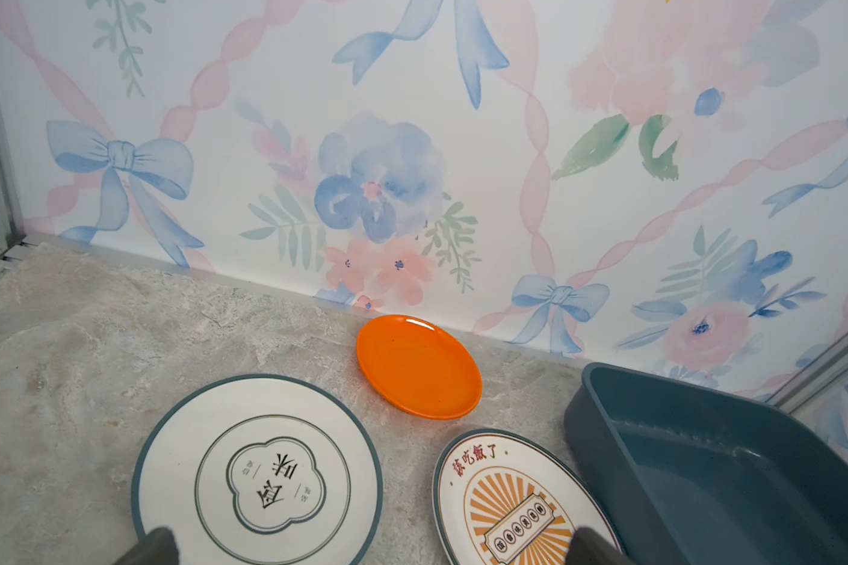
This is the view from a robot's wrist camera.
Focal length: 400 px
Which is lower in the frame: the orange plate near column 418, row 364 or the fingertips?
In the frame, the fingertips appear lower than the orange plate near column 418, row 364.
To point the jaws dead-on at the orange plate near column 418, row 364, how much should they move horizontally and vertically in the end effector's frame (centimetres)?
Move the gripper 4.8 cm to the right and 17.5 cm down.
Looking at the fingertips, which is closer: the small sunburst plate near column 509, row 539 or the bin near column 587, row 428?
The answer is the small sunburst plate.
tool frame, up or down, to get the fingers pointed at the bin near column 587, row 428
To aim directly at the bin near column 587, row 428, the end effector must shift, in its own frame, down.
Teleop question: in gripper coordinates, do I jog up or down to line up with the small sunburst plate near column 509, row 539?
Shift down.
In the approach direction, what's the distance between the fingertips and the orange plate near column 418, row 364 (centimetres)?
The orange plate near column 418, row 364: 33.4 cm.
